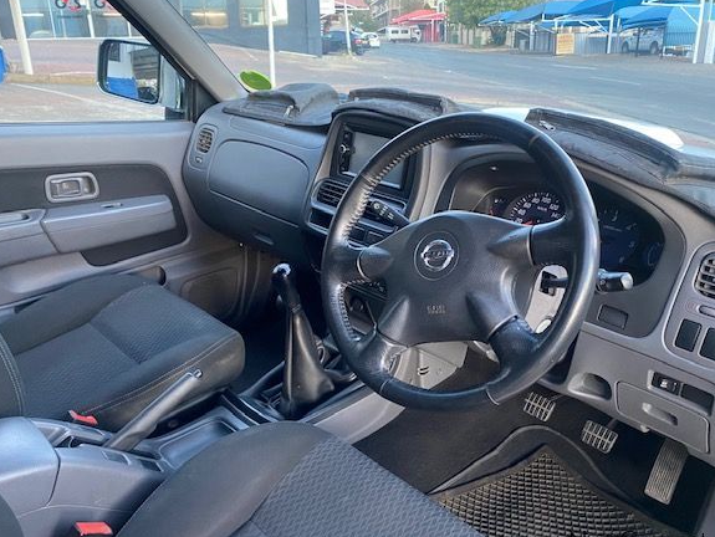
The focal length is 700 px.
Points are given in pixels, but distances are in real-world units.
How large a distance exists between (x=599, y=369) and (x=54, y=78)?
7.11ft

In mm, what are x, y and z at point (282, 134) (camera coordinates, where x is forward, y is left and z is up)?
(2239, 238, 428)

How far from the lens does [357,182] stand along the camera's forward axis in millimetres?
1433

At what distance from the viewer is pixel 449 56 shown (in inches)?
102

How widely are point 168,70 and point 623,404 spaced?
195 centimetres

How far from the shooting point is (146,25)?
2310mm

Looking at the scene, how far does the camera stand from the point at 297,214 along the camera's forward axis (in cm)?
210

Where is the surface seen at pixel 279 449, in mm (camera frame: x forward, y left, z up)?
(1342, 149, -345)

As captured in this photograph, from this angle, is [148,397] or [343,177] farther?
[343,177]

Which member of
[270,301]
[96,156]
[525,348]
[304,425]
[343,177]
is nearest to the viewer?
[525,348]

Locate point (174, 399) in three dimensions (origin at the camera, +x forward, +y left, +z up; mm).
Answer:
(1606, 417, -299)

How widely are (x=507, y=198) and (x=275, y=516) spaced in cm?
88

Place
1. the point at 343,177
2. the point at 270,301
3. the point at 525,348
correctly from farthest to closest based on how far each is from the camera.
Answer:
the point at 270,301 > the point at 343,177 > the point at 525,348

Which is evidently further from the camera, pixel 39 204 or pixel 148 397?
pixel 39 204

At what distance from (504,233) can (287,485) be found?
1.98 feet

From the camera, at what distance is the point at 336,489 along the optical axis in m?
1.29

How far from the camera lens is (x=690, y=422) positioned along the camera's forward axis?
141 cm

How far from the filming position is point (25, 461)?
1.07m

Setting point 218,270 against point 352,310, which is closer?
point 352,310

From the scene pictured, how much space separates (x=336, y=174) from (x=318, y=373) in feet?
1.86

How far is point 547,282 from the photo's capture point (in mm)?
1292

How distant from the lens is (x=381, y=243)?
4.62 feet

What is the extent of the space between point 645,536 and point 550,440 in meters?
0.37
